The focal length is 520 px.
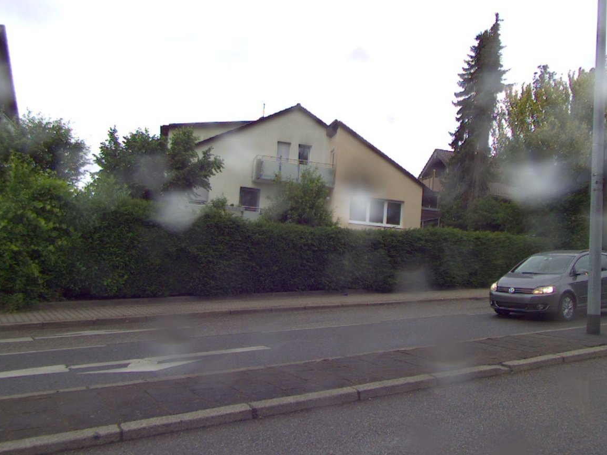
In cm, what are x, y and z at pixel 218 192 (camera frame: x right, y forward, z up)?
(-477, 2858, 187)

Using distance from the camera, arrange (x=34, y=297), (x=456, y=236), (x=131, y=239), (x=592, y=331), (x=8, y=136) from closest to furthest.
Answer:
(x=592, y=331), (x=34, y=297), (x=131, y=239), (x=8, y=136), (x=456, y=236)

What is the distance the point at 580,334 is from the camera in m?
8.47

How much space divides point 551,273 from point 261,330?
26.6 feet

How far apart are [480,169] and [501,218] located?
4.43m

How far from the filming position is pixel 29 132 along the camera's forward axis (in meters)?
15.2

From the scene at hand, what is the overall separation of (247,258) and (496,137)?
1977cm

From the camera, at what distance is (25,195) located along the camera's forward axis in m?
12.5

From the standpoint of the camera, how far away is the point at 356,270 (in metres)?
18.0

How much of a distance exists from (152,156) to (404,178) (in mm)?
14328

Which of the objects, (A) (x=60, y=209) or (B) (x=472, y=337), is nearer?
(B) (x=472, y=337)

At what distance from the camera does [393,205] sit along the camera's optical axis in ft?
107

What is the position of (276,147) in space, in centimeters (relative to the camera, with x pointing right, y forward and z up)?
(-159, 2982, 442)

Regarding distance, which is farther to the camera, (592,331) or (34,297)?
(34,297)

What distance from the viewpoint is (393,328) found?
32.5ft

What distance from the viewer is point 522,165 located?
30.3 m

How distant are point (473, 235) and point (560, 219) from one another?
651 centimetres

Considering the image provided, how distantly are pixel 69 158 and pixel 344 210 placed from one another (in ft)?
52.2

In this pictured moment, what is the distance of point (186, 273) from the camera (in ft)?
47.6

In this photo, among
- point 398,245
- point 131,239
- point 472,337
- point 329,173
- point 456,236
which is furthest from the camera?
point 329,173

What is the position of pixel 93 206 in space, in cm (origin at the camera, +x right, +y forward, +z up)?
(-550, 1323, 54)

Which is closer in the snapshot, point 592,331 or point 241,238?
point 592,331

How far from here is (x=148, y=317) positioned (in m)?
11.8
